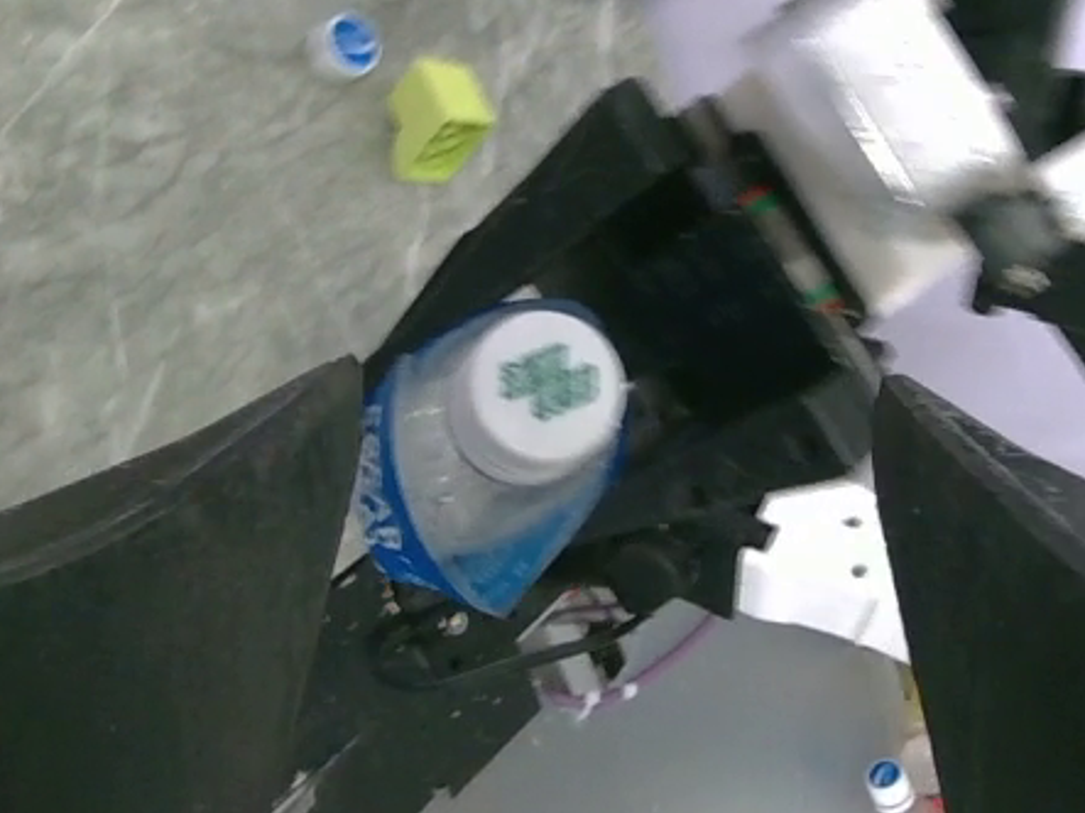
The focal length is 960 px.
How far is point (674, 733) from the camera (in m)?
0.578
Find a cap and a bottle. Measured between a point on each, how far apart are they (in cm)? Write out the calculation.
Cap: pixel (537, 402), depth ≈ 17.7 cm
Bottle: pixel (493, 427), depth ≈ 17.4 cm
Offset across the image ≈ 0.9 cm
Depth offset = 17.7 - 17.4 = 0.3 cm
Distance = sqrt(offset across the image^2 + depth offset^2) = sqrt(0.9^2 + 0.3^2) = 0.9 cm
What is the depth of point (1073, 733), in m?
0.074
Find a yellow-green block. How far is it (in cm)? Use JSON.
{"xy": [439, 104], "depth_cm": 45.7}
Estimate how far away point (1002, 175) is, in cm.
15.0
